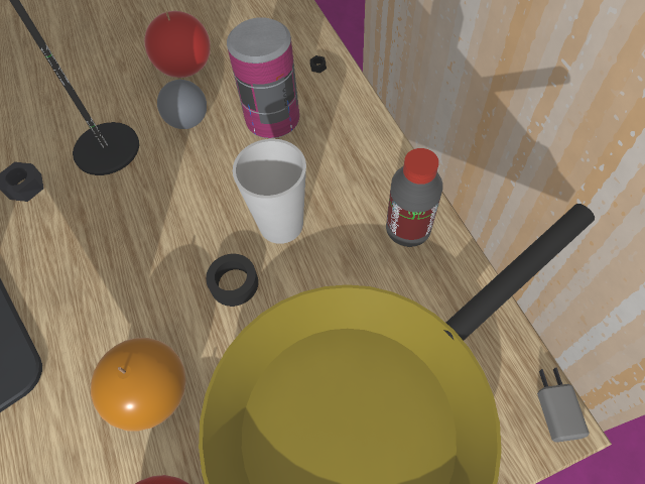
Along the camera's viewing axis, the can near (265, 76) is 53.6 cm out.
From where the picture was taken, the cup near (270, 177) is about 53.4 cm away.
Of the spot at (14, 340) and the ball near (181, 104), the one sitting further away is the ball near (181, 104).
Of the spot at (461, 479) and the spot at (27, 360), the lower depth value goes to the spot at (461, 479).
The camera is separated from the spot at (615, 297) by 85.7 cm.
The estimated depth of the spot at (219, 387) from the camera is 44.5 cm.
